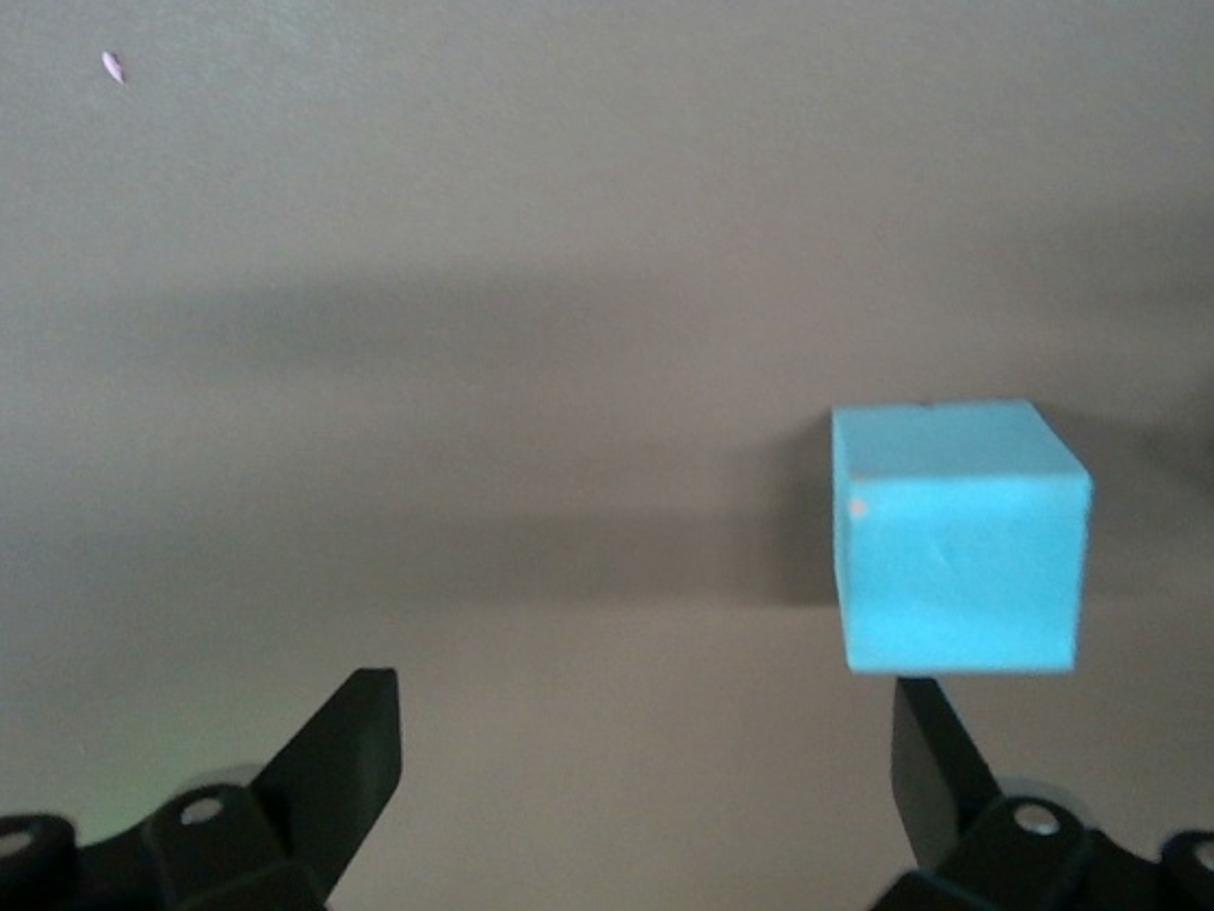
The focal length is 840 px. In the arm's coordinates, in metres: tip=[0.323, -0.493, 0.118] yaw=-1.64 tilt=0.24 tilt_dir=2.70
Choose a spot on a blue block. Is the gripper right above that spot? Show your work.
Blue block: at (957, 539)
Spot straight below the gripper: (702, 470)
Error right in the image ≈ 0.072 m
Error up in the image ≈ 0.008 m (measured parallel to the ground, though from here the point appears below the landing spot)
Image right, in the arm's axes = (cos(yaw), sin(yaw)) = (cos(-1.64), sin(-1.64)) = (-0.069, -0.998)
Image up, in the arm's axes = (-sin(yaw), cos(yaw)) = (0.998, -0.069)
Move = error right * image right + error up * image up = 0.072 * (-0.069, -0.998) + 0.008 * (0.998, -0.069) = (0.003, -0.072) m
Goal = tip + move = (0.323, -0.493) + (0.003, -0.072) = (0.326, -0.565) m
Length of the move = sqrt(0.003^2 + (-0.072)^2) = 0.072 m
Lined up (within 0.02 m)? 0.072 >= 0.02, so no
